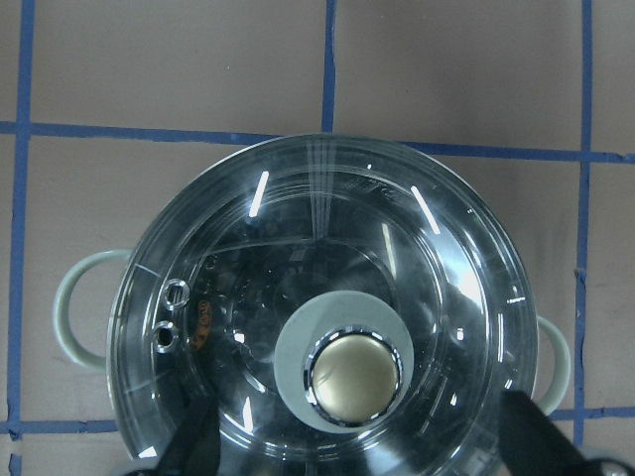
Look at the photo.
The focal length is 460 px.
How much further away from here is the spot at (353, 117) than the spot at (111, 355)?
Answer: 15.1 centimetres
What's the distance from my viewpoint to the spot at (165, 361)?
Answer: 26.9 centimetres
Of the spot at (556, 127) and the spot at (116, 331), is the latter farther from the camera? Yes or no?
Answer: no
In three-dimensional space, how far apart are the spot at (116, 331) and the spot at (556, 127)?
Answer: 39.5 centimetres
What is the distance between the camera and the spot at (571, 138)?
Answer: 41.8 centimetres
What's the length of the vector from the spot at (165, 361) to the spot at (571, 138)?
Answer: 38.9 centimetres
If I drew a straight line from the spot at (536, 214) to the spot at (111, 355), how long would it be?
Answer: 36.0 centimetres
